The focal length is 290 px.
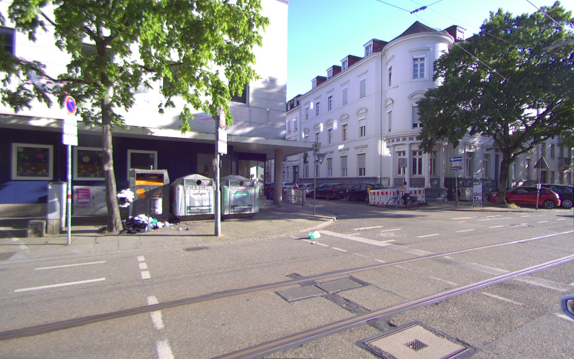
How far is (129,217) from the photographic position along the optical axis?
9.15 metres

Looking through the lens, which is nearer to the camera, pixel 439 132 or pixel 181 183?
pixel 181 183

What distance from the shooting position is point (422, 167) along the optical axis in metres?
24.1

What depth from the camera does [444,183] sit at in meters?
25.6

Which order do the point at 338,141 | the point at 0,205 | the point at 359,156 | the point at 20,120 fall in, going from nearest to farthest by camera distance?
the point at 20,120 → the point at 0,205 → the point at 359,156 → the point at 338,141

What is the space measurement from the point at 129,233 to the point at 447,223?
10.3 m

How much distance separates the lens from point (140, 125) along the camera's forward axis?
12861 mm

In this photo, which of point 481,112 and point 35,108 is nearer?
point 35,108

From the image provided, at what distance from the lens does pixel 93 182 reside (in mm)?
12013

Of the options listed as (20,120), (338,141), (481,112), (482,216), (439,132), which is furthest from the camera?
(338,141)

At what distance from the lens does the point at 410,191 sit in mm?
20706

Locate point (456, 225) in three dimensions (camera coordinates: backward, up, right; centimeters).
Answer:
(-1013, -144, 578)

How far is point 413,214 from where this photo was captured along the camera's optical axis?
43.6 ft

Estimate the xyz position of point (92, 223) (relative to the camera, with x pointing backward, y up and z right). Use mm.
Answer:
(-9704, -1315, -6499)

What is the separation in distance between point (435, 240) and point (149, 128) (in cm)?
1067

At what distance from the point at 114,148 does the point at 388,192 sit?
53.7ft

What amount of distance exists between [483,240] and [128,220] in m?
9.99

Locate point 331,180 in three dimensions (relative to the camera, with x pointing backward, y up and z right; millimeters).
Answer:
(-33832, 78, 4903)

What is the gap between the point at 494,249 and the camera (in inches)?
259

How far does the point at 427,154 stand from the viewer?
2382 centimetres

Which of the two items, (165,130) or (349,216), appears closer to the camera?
(165,130)

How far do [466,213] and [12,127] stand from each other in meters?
19.0

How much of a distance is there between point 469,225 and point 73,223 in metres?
13.2
